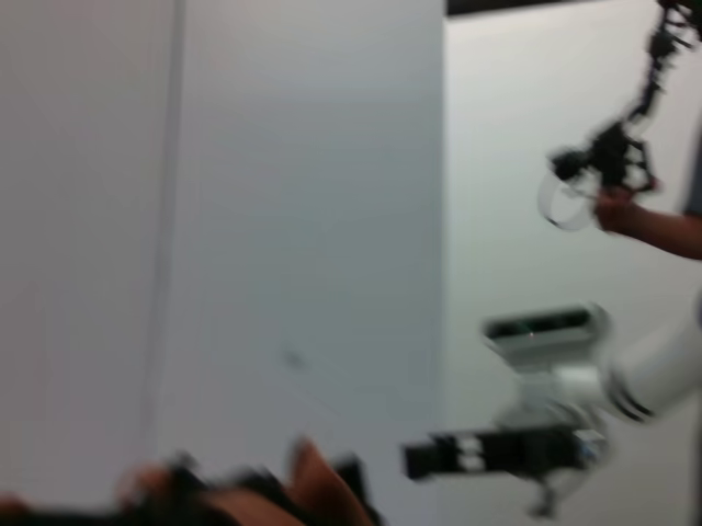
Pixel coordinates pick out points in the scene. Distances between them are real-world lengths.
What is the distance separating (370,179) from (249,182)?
17.3 cm

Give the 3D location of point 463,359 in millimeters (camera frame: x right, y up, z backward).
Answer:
(391, -307, -2185)

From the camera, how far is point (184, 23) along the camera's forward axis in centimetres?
100.8

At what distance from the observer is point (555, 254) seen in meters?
2.215

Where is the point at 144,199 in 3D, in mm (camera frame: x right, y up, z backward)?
(-284, 95, -957)

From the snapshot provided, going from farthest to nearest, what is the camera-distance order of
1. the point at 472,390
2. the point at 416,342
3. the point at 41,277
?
1. the point at 472,390
2. the point at 416,342
3. the point at 41,277

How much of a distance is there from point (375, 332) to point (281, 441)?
192 millimetres

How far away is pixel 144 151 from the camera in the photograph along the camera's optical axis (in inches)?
38.09

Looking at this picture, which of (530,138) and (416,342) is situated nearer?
(416,342)

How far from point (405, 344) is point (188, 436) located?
31.8cm

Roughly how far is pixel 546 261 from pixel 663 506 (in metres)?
0.801

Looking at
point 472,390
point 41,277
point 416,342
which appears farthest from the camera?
point 472,390

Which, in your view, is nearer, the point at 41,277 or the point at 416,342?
the point at 41,277

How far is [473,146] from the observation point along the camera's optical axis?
2.331 meters

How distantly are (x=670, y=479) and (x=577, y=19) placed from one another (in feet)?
5.139

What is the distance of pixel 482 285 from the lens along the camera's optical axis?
222.4cm

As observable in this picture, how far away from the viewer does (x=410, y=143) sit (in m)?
0.937

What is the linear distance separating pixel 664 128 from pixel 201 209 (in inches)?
73.21

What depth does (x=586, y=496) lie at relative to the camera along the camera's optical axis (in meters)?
1.834

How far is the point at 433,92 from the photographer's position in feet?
3.100

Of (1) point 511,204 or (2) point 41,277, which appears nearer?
(2) point 41,277

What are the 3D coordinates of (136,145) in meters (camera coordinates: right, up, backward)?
(-0.296, 0.173, -0.961)

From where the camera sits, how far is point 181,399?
91.3cm
